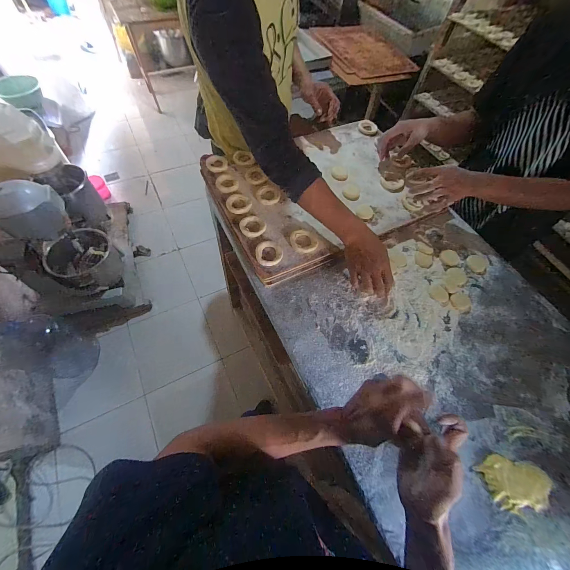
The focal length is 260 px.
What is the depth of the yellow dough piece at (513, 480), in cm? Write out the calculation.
Endpoints: (473, 467), (552, 490)
Physical span ≈ 13.8 cm
Apparent span = √((552 − 473)² + (490 − 467)²) = 82 px
Depth = focal length × physical span / apparent span = 260 × 13.8 / 82 = 43.8 cm
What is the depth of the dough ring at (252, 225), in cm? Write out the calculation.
Endpoints: (239, 226), (266, 226)
Physical span ≈ 6.6 cm
Apparent span = 266 − 239 = 27 px
Depth = focal length × physical span / apparent span = 260 × 6.6 / 27 = 63.6 cm
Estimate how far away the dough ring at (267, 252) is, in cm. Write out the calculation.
Endpoints: (255, 253), (283, 253)
Physical span ≈ 6.5 cm
Apparent span = 283 − 255 = 28 px
Depth = focal length × physical span / apparent span = 260 × 6.5 / 28 = 60.4 cm
